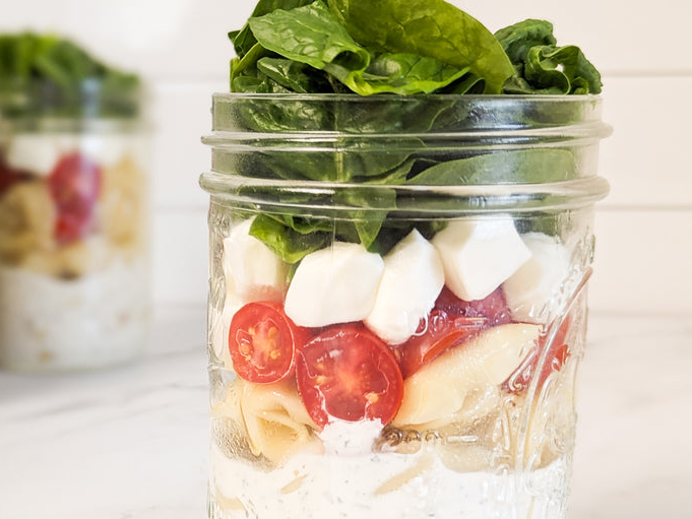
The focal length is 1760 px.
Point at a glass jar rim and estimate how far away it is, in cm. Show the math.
Pixel: (403, 115)
Endpoints: (212, 115), (609, 125)
Size in the image = sqrt((609 - 212)**2 + (125 - 115)**2) = 397 px
True size ~ 8.4 cm
Distance from the camera = focal length * true size / size in the image = 1760 * 8.4 / 397 = 37.2 cm
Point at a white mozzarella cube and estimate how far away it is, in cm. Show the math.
Pixel: (405, 288)
Endpoints: (386, 342), (424, 238)
Size in the image = sqrt((424 - 386)**2 + (342 - 238)**2) = 111 px
True size ~ 2.3 cm
Distance from the camera = focal length * true size / size in the image = 1760 * 2.3 / 111 = 36.5 cm
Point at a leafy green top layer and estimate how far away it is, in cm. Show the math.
Pixel: (372, 60)
Endpoints: (238, 118), (593, 70)
Size in the image = sqrt((593 - 238)**2 + (118 - 70)**2) = 358 px
True size ~ 7.6 cm
Distance from the camera = focal length * true size / size in the image = 1760 * 7.6 / 358 = 37.4 cm
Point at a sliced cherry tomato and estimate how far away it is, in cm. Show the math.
Pixel: (450, 327)
Endpoints: (397, 359), (504, 295)
Size in the image = sqrt((504 - 397)**2 + (359 - 295)**2) = 125 px
True size ~ 2.7 cm
Distance from the camera = focal length * true size / size in the image = 1760 * 2.7 / 125 = 38.0 cm
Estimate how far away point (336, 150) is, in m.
0.38
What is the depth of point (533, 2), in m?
0.73
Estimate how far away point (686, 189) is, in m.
0.74
